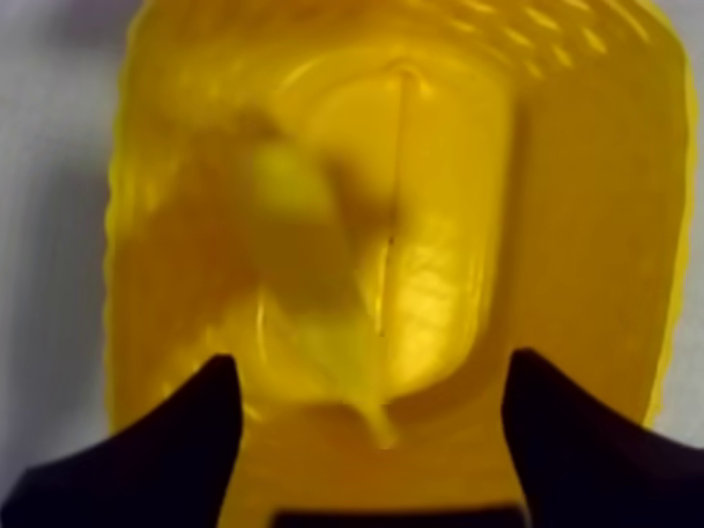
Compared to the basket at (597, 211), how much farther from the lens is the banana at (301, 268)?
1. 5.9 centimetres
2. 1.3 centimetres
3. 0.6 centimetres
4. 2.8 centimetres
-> 1.
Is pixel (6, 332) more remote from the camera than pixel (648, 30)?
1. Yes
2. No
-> 1.
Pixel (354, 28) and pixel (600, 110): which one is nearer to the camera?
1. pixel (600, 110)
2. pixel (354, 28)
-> 1.
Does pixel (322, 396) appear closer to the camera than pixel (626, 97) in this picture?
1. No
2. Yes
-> 1.
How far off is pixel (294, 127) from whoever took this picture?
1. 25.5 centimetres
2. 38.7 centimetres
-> 1.
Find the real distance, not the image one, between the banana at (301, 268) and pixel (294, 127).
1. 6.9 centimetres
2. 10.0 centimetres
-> 1.
